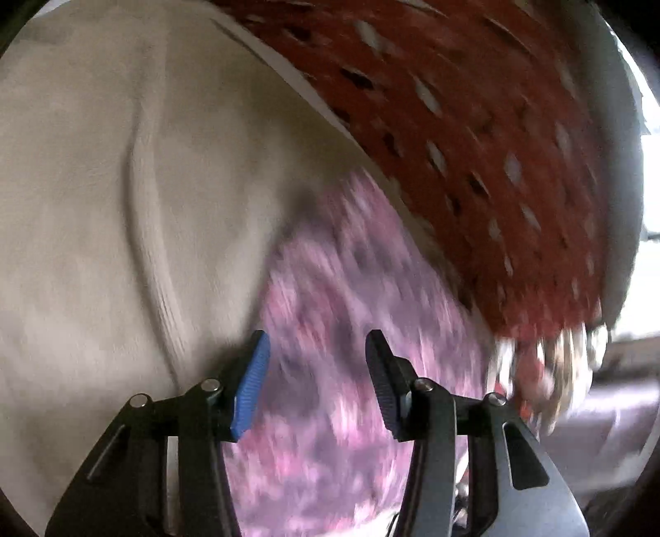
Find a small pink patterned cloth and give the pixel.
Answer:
[350,269]

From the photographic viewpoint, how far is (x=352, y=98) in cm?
26.1

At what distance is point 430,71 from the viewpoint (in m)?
0.20

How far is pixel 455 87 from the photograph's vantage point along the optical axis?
0.20m

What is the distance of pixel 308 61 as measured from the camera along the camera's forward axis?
23.1 centimetres

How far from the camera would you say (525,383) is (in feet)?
2.10

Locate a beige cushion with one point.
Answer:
[103,206]

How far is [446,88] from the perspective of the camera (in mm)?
206
